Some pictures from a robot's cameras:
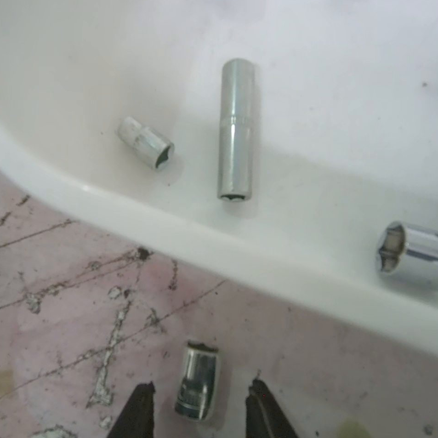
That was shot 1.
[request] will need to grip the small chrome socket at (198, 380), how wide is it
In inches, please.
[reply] Best guess: 0.5in.
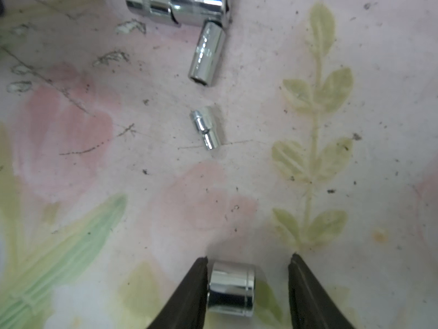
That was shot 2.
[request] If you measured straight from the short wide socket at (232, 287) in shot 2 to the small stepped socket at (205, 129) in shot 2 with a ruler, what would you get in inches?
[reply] It comes to 2.9in.
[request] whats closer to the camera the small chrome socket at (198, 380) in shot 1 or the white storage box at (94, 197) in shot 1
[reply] The white storage box is closer to the camera.
